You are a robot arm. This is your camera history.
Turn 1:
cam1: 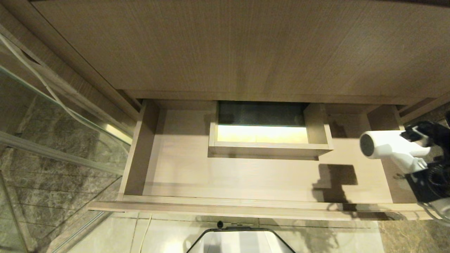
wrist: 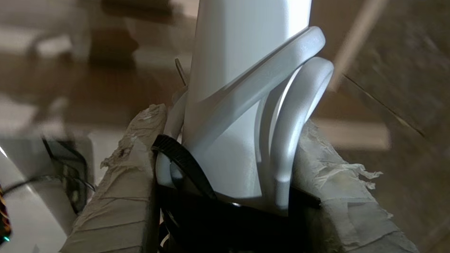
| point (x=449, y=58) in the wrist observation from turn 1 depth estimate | 37.8 centimetres |
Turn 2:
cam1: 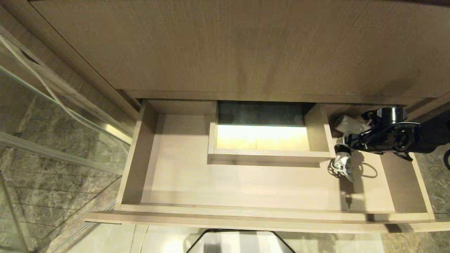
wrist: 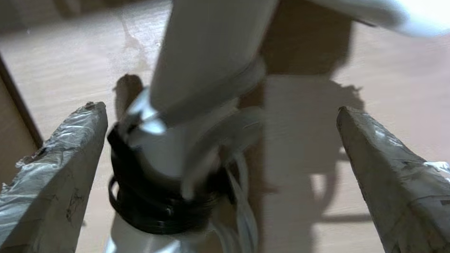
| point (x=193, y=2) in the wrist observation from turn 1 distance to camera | 40.4 centimetres |
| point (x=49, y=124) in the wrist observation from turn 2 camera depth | 16.6 centimetres |
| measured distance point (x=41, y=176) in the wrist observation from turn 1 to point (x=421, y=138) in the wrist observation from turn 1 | 57.0 centimetres |
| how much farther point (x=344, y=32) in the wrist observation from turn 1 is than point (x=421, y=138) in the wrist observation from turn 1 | 10.7 centimetres |
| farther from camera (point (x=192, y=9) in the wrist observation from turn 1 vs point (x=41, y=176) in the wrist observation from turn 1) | point (x=41, y=176) in the wrist observation from turn 1 |
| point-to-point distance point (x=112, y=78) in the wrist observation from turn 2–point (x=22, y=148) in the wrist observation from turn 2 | 6.4 centimetres |
